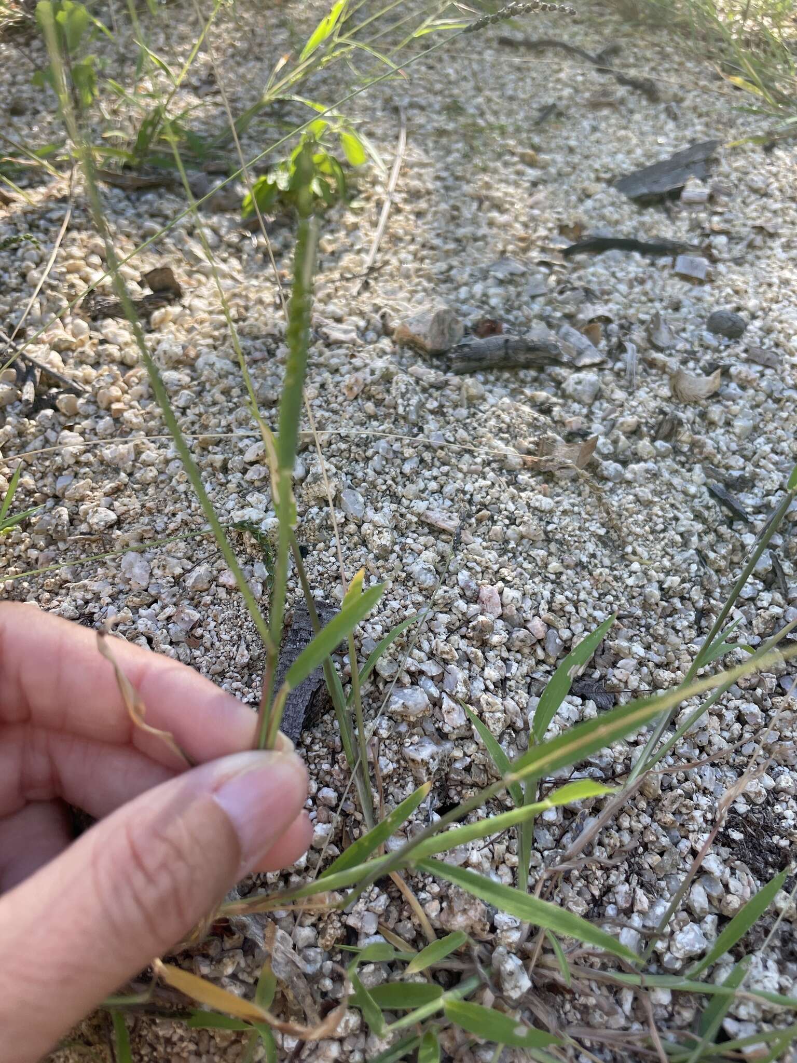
| farther from lens, the thin grass stalk located at x=139, y=330 or the dried plant debris located at x=596, y=60 | the dried plant debris |
| true width of the grass leaf located at x=527, y=908 | 5 millimetres |
| the grass leaf located at x=527, y=908 depth | 206 millimetres |
| farther target (the flat dark stone located at x=669, y=173, the dried brown grass blade located at x=244, y=1007) | the flat dark stone |
